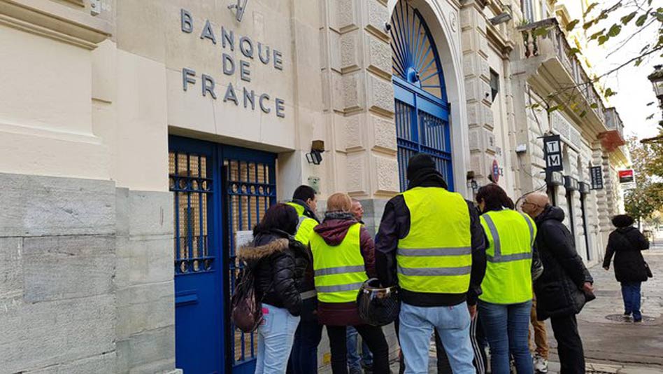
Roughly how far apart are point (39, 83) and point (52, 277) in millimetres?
1175

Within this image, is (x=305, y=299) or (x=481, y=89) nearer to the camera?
(x=305, y=299)

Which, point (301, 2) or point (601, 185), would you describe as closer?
point (301, 2)

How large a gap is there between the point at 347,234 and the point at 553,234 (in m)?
1.93

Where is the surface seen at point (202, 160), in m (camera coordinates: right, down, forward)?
(-1.29, -0.27, 4.95)

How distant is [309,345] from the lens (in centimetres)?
427

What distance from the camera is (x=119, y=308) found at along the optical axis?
11.9ft

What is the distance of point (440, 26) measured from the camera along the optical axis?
943 centimetres

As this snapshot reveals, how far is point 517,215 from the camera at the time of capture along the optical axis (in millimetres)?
4297

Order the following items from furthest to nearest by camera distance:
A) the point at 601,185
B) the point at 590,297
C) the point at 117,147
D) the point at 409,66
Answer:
1. the point at 601,185
2. the point at 409,66
3. the point at 590,297
4. the point at 117,147

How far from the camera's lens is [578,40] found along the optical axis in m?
24.8

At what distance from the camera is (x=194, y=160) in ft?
16.0

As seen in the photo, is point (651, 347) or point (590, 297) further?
point (651, 347)

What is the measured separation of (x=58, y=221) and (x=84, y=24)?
4.24ft

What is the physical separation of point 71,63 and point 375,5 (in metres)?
4.59

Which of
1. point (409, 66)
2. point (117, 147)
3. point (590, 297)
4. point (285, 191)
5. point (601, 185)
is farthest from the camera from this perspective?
point (601, 185)

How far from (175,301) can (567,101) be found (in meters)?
4.41

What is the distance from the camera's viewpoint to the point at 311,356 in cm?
426

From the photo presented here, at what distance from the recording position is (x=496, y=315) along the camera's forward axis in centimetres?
418

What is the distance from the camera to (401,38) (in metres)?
8.59

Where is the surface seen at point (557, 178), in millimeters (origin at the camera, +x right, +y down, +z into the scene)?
(6631, -236, 14586)

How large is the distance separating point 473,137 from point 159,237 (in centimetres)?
747

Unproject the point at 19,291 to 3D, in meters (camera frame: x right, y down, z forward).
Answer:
(-1.74, 0.58, 2.76)
